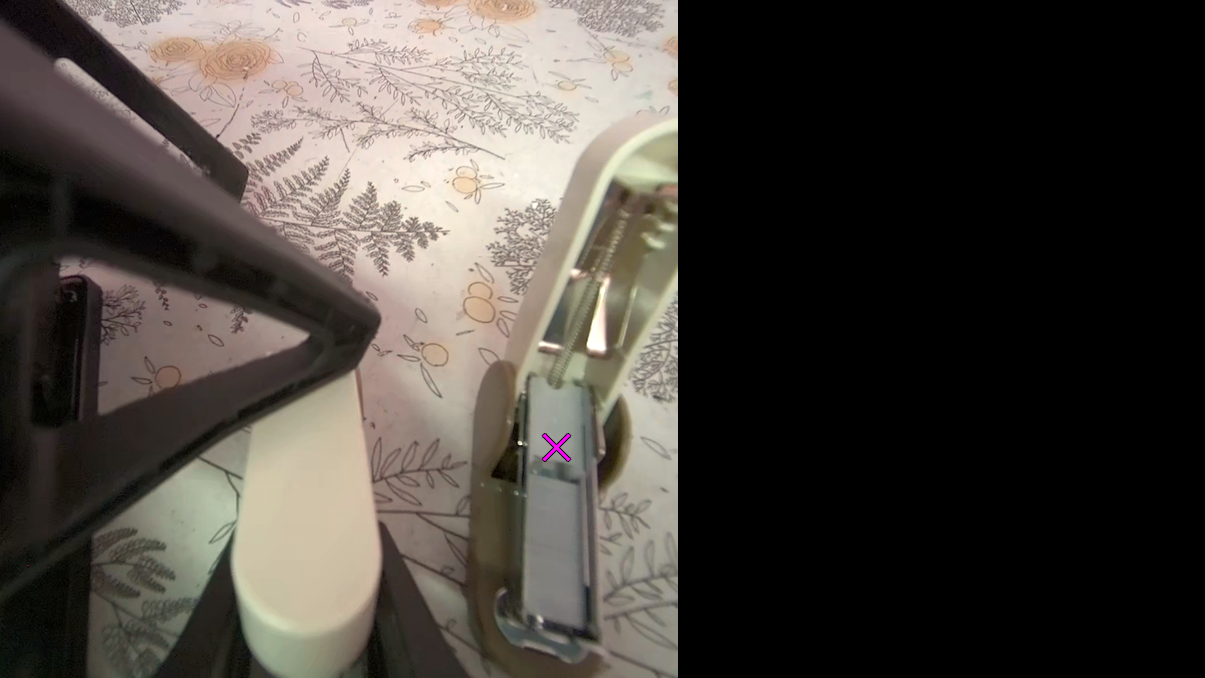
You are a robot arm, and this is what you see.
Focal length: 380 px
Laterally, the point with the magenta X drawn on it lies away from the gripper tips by 60mm to the right.
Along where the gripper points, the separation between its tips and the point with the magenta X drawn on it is 7mm.
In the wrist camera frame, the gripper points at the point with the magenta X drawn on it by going up.
